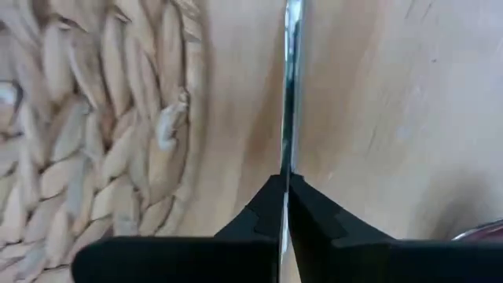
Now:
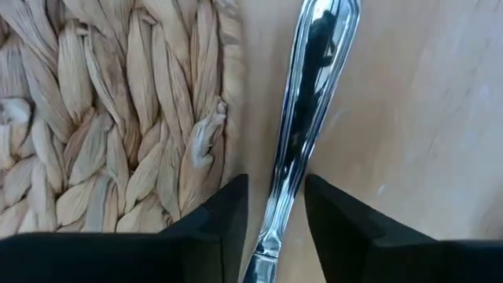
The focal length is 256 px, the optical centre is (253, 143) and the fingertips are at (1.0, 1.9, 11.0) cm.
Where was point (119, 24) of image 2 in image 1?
[95, 21]
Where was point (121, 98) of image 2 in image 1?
[97, 87]
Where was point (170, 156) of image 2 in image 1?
[140, 139]
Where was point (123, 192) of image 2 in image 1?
[99, 170]
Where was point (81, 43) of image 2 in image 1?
[63, 36]
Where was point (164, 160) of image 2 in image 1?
[135, 142]
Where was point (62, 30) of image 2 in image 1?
[46, 24]
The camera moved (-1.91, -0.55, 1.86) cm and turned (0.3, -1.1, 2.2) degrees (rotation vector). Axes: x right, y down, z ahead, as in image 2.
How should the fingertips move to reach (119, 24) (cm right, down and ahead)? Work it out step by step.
Same point in image 1: (95, 21)
Lens distortion: small
Corrected for the turn = (95, 21) rotated by (-0.3, 1.1, -2.2) degrees = (98, 30)
Shift in x = 98 − 119 = -21 px
Pixels from centre = 98 − 253 = -155 px
Depth = (focal length × move right − pixels from centre × move ahead) / shift = (256 × (-1.91) − (-155) × 1.86) / (-21) = (-488.96 − (-288.3)) / (-21) = -200.66 / (-21) = 9.6 cm
Right of the camera = (x − centre x) × depth / focal length = (119 − 253) × 9.6 / 256 = -5.0 cm
Down from the camera = (y − centre y) × depth / focal length = (24 − 143) × 9.6 / 256 = -4.5 cm
From the fingertips = (right, down, depth) − fingertips = (-5.0, -4.5, 9.6) − (1.0, 1.9, 11.0) = (-6.0, -6.4, -1.4) cm
Is that point where the fingertips would close? no
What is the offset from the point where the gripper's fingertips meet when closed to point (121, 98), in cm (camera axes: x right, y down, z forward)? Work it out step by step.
Same point in image 1: (97, 87)
Lens distortion: small
Corrected for the turn = (97, 87) rotated by (-0.3, 1.1, -2.2) degrees = (102, 95)
Shift in x = 102 − 121 = -19 px
Pixels from centre = 102 − 253 = -151 px
Depth = (focal length × move right − pixels from centre × move ahead) / shift = (256 × (-1.91) − (-151) × 1.86) / (-19) = (-488.96 − (-280.86)) / (-19) = -208.1 / (-19) = 11.0 cm
Right of the camera = (x − centre x) × depth / focal length = (121 − 253) × 11.0 / 256 = -5.7 cm
Down from the camera = (y − centre y) × depth / focal length = (98 − 143) × 11.0 / 256 = -1.9 cm
From the fingertips = (right, down, depth) − fingertips = (-5.7, -1.9, 11.0) − (1.0, 1.9, 11.0) = (-6.7, -3.8, 0.0) cm
Is that point where the fingertips would close? no
